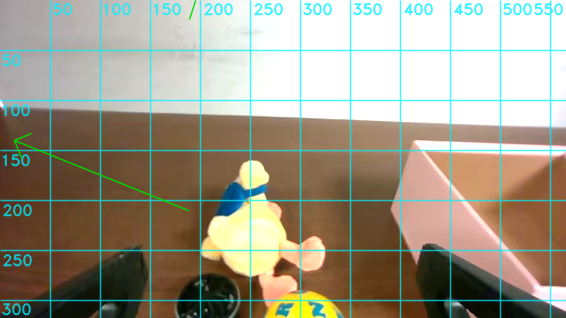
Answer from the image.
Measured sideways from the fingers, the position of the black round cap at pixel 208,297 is 2.4in to the left.
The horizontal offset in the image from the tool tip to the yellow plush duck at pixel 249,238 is 1.2in to the left.
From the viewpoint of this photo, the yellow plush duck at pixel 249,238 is 10.1in away.
